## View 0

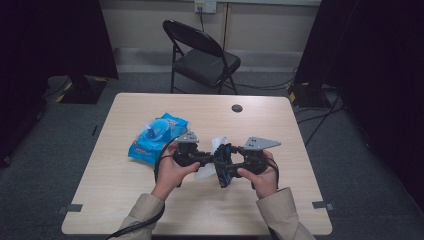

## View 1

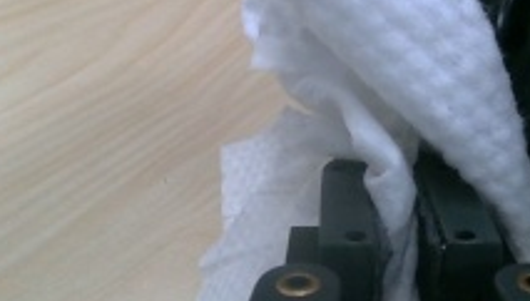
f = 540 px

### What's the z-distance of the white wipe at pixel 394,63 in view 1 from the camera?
Somewhere near 3.5 inches.

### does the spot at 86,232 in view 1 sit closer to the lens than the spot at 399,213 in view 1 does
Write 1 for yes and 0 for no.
0

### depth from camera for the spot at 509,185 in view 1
Roughly 3.5 inches from the viewpoint.

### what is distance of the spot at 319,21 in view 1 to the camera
That's 3.6 inches.

